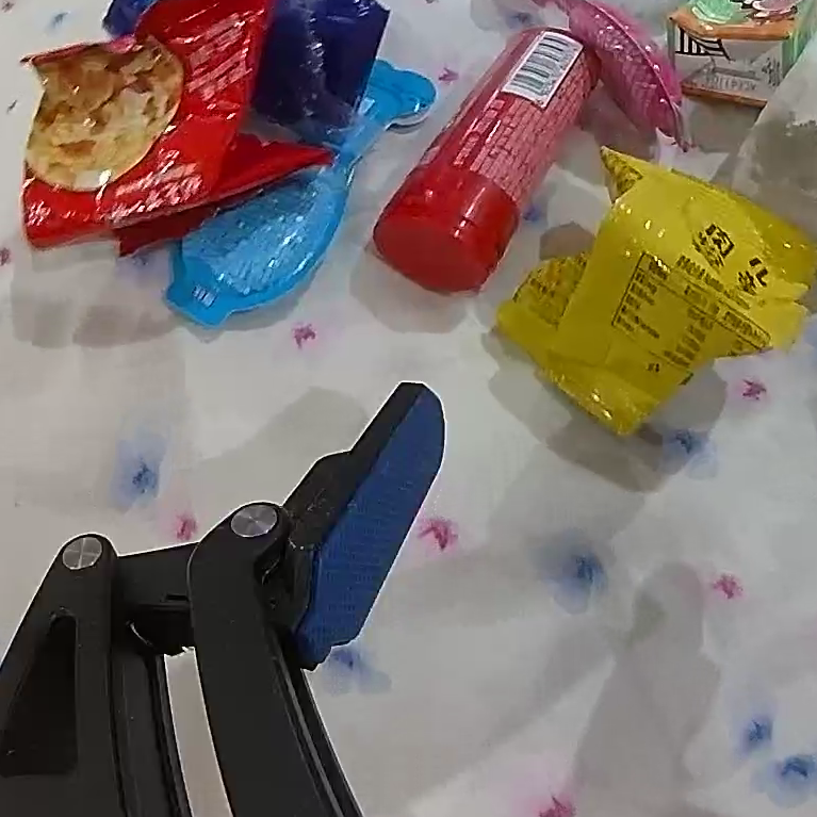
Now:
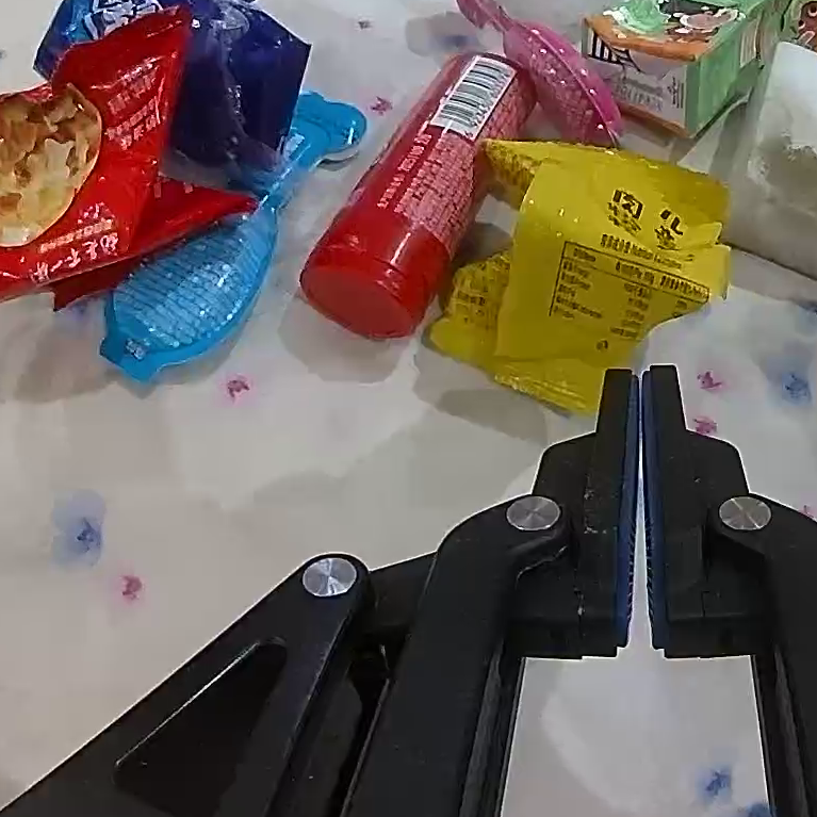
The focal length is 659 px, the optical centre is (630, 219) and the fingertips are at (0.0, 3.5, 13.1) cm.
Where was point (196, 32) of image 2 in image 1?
out of view
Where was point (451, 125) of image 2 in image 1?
[522, 92]
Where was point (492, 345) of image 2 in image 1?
[550, 339]
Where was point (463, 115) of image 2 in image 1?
[534, 84]
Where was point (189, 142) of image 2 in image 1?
[265, 99]
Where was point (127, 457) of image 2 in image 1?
[189, 400]
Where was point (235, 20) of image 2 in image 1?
out of view
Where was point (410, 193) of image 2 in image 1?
[485, 152]
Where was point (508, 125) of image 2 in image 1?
[576, 95]
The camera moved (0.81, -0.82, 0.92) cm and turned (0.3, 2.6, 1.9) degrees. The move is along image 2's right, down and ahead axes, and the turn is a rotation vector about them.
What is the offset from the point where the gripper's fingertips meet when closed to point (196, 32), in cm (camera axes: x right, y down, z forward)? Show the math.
Same point in image 1: out of view, so can't triangulate
Depth by eye ≈ 12.9 cm
Right of the camera ≈ -10.5 cm
Down from the camera ≈ -4.5 cm
From the fingertips = (right, down, depth) − fingertips = (-10.5, -4.5, 12.9) − (0.0, 3.5, 13.1) = (-10.5, -8.0, -0.2) cm
Would the fingertips close on that exact spot? no
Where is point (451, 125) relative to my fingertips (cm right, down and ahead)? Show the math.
Same point in image 1: (522, 92)
Lens distortion: too large to triangulate
Depth by eye ≈ 16.7 cm
Right of the camera ≈ -4.7 cm
Down from the camera ≈ -2.5 cm
From the fingertips = (right, down, depth) − fingertips = (-4.7, -2.5, 16.7) − (0.0, 3.5, 13.1) = (-4.7, -6.0, 3.6) cm
Would the fingertips close on that exact spot? no
